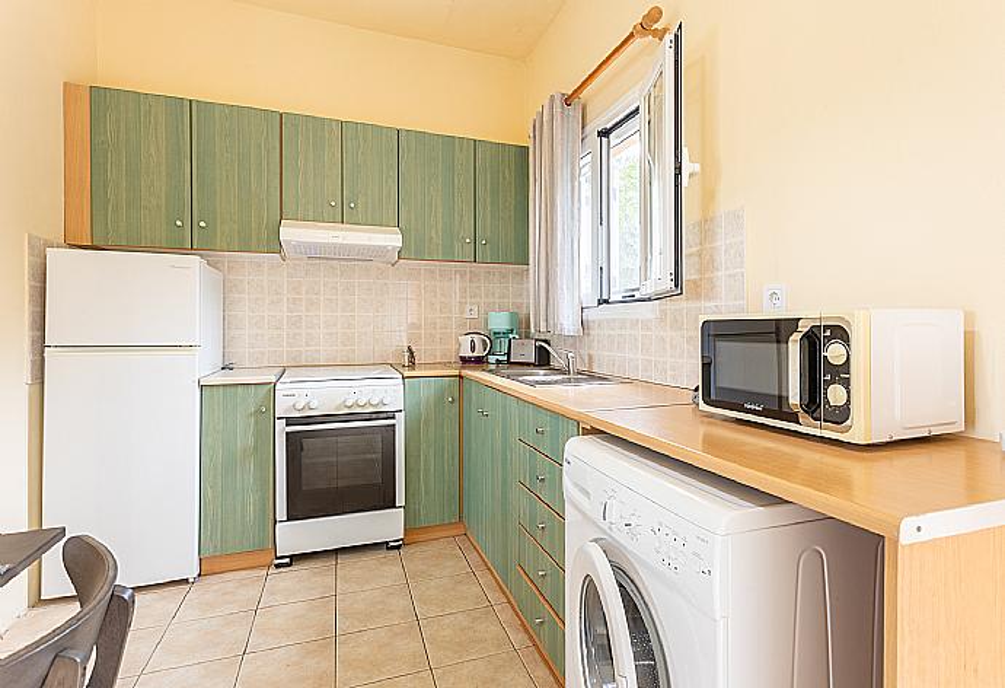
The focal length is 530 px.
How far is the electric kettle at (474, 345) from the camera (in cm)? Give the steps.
Endpoints: (458, 347), (490, 347)
Real size ≈ 20.0 cm
Size in pixels = 490 - 458 = 32 px
Distance = focal length · real size / size in pixels = 530 · 20.0 / 32 = 331.2 cm
